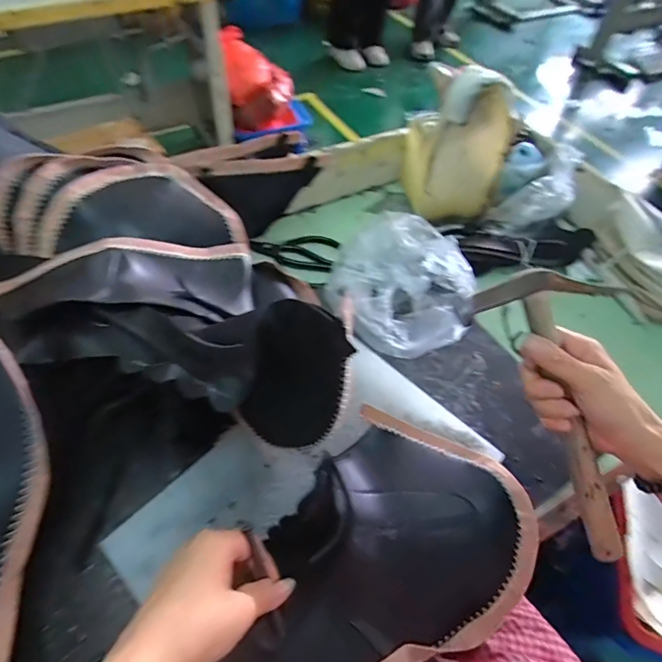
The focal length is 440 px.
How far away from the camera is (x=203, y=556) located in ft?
0.94

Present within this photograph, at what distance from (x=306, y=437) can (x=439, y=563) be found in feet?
0.48

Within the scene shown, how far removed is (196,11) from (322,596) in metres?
1.62

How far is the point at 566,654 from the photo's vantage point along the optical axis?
0.44m

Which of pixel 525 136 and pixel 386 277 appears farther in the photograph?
pixel 525 136

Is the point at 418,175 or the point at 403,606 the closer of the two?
the point at 403,606

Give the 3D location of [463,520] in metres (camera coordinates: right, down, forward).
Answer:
(0.110, 0.158, 0.364)

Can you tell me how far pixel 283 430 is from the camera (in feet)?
1.24

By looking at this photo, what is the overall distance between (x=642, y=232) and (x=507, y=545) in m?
0.46

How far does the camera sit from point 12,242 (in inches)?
17.53

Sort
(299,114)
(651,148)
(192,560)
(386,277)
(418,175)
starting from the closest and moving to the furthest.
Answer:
(192,560)
(386,277)
(418,175)
(299,114)
(651,148)

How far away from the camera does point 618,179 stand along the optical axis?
226.5cm

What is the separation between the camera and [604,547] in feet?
1.20

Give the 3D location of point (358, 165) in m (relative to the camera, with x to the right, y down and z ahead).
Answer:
(0.042, -0.255, 0.675)

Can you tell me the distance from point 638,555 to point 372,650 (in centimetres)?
59.4

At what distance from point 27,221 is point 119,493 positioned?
28.0cm

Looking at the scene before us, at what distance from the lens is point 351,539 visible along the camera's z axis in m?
0.35

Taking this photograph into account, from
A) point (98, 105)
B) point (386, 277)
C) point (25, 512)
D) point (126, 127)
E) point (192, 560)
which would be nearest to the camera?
point (192, 560)

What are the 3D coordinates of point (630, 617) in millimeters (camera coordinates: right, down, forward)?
(404, 387, 592)

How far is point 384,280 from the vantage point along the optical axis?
53.6 cm

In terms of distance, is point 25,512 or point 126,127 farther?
point 126,127

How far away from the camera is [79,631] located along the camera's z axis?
0.35 m

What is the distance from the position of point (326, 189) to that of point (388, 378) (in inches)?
14.36
